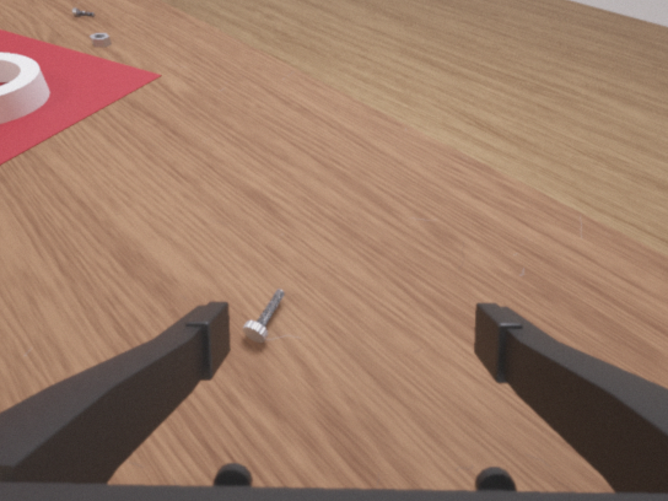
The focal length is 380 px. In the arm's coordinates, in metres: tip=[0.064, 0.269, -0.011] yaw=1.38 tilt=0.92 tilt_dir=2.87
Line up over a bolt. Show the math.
Bolt: at (257, 328)
Going straight down, the gripper lands at: (330, 413)
Error right in the image ≈ -0.043 m
Error up in the image ≈ 0.038 m
Image right, in the arm's axes = (cos(yaw), sin(yaw)) = (cos(1.38), sin(1.38)) = (0.190, 0.982)
Image up, in the arm's axes = (-sin(yaw), cos(yaw)) = (-0.982, 0.190)
Move = error right × image right + error up × image up = -0.043 × (0.190, 0.982) + 0.038 × (-0.982, 0.190) = (-0.045, -0.035) m
Target = tip + move = (0.064, 0.269) + (-0.045, -0.035) = (0.019, 0.234) m
Distance to move = √((-0.045)² + (-0.035)²) = 0.057 m
Lined up before moving (within 0.02 m)? 0.057 ≥ 0.02, so no
